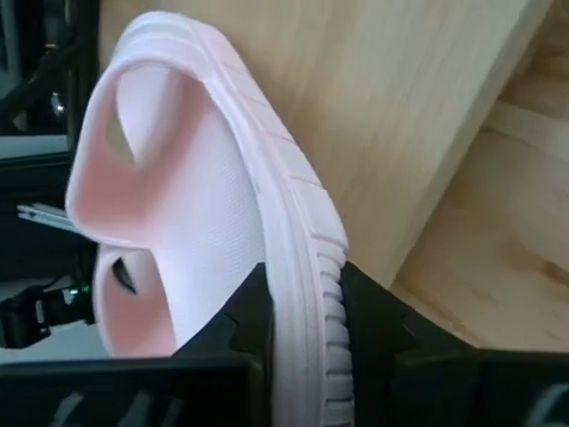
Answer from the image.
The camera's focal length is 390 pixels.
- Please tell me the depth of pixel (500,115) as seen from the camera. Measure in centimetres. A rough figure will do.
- Roughly 15 cm.
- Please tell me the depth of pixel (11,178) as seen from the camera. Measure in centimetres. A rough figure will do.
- Roughly 55 cm.
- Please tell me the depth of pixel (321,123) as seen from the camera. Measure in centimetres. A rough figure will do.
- Roughly 15 cm.
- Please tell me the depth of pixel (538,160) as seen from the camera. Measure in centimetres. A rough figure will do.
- Roughly 14 cm.
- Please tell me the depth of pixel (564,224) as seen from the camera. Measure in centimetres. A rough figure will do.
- Roughly 14 cm.
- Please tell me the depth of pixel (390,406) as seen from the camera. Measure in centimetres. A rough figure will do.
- Roughly 6 cm.
